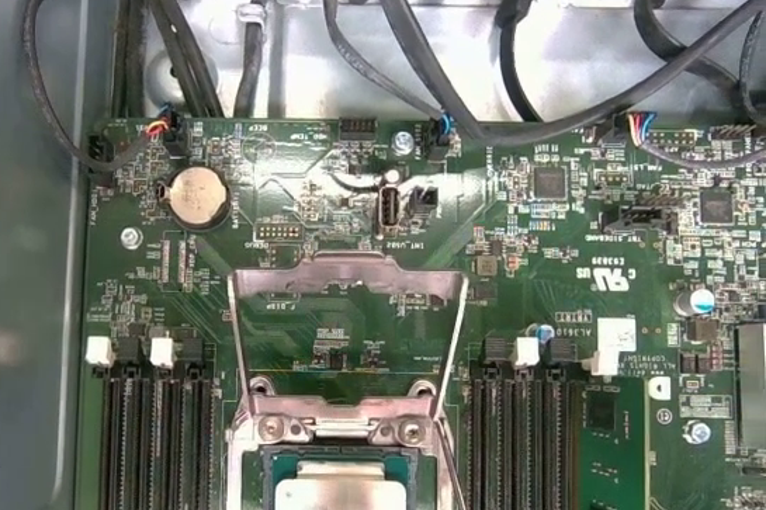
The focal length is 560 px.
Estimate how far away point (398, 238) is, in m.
0.194
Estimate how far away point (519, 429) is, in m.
0.185
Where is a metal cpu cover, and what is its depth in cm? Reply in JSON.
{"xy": [345, 280], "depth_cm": 19.1}
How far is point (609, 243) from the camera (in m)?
0.192
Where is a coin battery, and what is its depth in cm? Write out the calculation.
Position in the image: (197, 195)
Edge pixels: (174, 173), (223, 221)
Apparent size = sqrt((223 - 174)**2 + (221 - 173)**2) = 69 px
Physical size ~ 2.4 cm
Distance from the camera = focal length * physical size / apparent size = 560 * 2.4 / 69 = 19.5 cm
